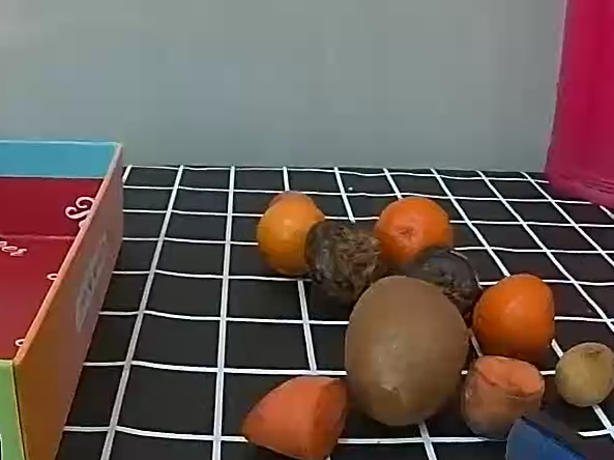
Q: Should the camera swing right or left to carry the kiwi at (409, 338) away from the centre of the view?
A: left
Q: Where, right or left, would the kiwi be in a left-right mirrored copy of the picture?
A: left
